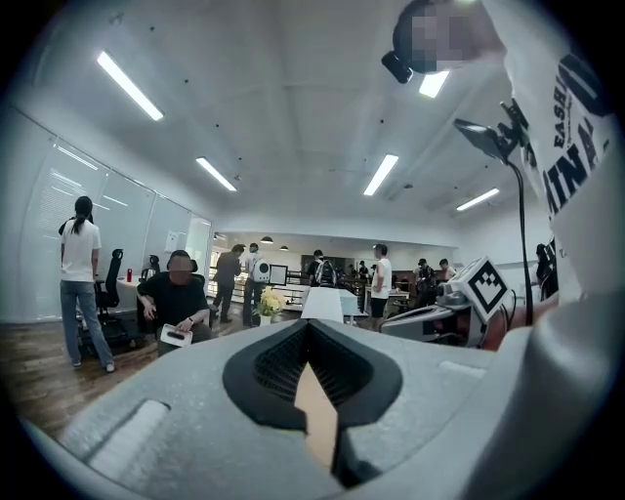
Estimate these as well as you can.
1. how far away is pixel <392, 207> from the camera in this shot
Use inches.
~152.9 inches.
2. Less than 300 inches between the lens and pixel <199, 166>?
Yes.
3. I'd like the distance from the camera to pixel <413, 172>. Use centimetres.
~272.0 centimetres.
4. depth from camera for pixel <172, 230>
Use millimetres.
~2548 millimetres.
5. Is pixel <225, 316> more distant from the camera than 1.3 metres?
Yes.
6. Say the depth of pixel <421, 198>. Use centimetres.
~354.9 centimetres.
